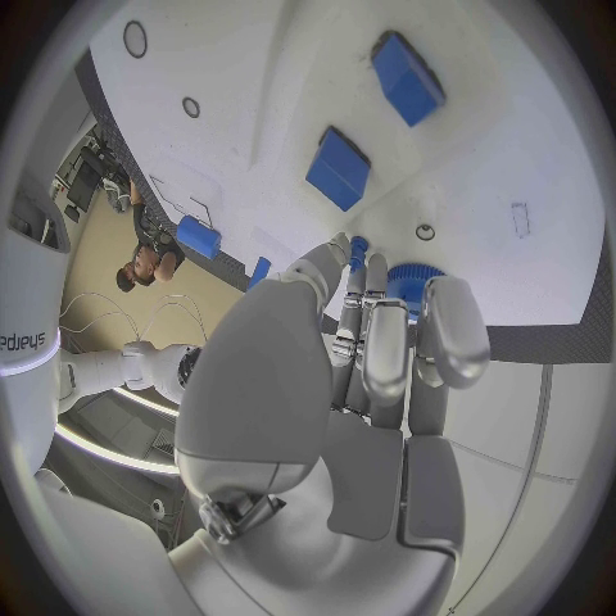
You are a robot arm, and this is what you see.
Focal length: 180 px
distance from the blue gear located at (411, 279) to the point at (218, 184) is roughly 16.1 cm
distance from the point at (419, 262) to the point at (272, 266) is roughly 15.5 cm
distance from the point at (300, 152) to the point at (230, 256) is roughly 26.1 cm
